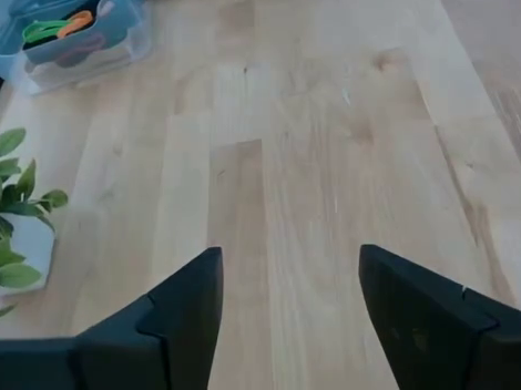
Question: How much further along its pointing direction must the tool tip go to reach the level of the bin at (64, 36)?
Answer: 325 mm in the pointing direction.

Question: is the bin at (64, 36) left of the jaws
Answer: Yes

